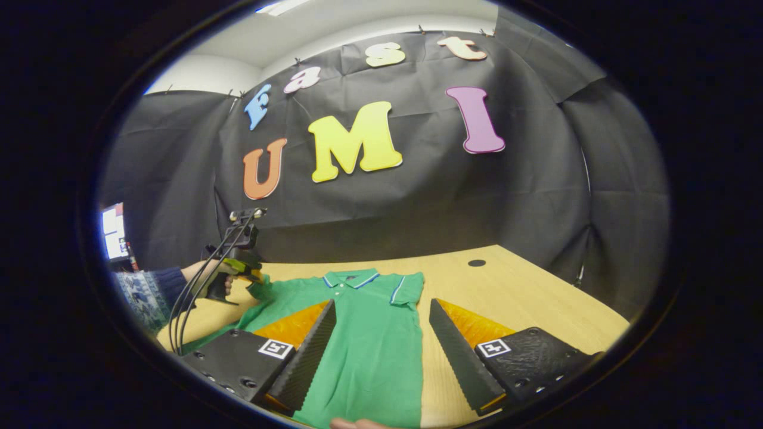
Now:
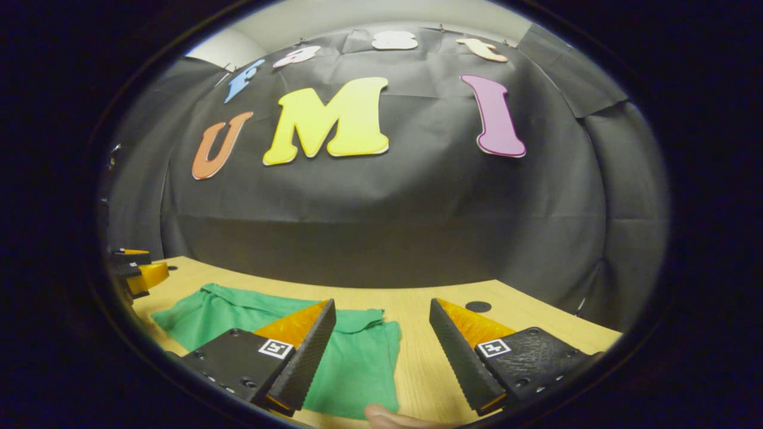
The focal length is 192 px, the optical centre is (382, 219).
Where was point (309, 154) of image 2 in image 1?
[348, 171]
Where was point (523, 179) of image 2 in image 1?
[508, 165]
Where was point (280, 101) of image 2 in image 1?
[309, 129]
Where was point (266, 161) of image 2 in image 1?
[315, 179]
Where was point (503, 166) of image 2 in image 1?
[490, 158]
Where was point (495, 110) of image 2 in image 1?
[476, 116]
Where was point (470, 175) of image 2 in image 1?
[462, 172]
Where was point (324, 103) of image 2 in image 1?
[347, 130]
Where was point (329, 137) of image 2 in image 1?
[360, 157]
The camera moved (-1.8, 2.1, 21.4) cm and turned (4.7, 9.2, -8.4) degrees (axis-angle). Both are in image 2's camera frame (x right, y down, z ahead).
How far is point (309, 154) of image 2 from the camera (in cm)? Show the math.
Same point in image 1: (348, 171)
Lens distortion: too large to triangulate
Depth: about 42.1 cm
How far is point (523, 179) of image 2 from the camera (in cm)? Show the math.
Same point in image 1: (508, 165)
Lens distortion: too large to triangulate
Depth: about 39.0 cm
